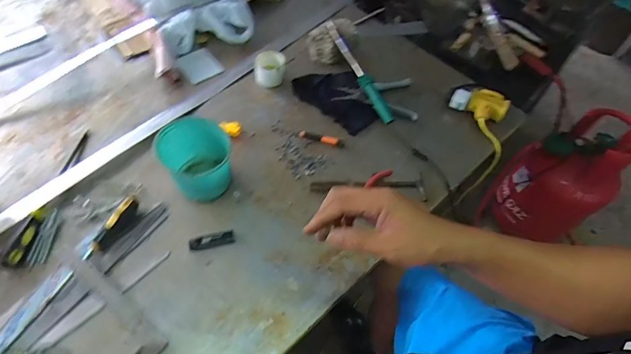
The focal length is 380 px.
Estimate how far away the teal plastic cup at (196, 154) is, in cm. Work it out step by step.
Edge pixels: (192, 115), (193, 201)
True size across the view ~ 15.6 cm
Apparent size = sqrt((193 - 192)**2 + (201 - 115)**2) = 86 px
Depth = focal length * true size / apparent size = 380 * 15.6 / 86 = 68.9 cm
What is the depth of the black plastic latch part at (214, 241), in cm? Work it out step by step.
Edge pixels: (188, 246), (234, 235)
True size across the view ~ 8.2 cm
Apparent size = sqrt((234 - 188)**2 + (246 - 235)**2) = 47 px
Depth = focal length * true size / apparent size = 380 * 8.2 / 47 = 66.3 cm
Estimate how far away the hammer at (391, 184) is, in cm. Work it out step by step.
Edge pixels: (312, 182), (425, 191)
True size across the view ~ 22.0 cm
Apparent size = sqrt((425 - 312)**2 + (191 - 182)**2) = 113 px
Depth = focal length * true size / apparent size = 380 * 22.0 / 113 = 74.0 cm
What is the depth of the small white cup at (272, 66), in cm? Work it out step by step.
Edge pixels: (269, 50), (269, 88)
True size across the view ~ 8.8 cm
Apparent size = 88 - 50 = 38 px
Depth = focal length * true size / apparent size = 380 * 8.8 / 38 = 88.0 cm
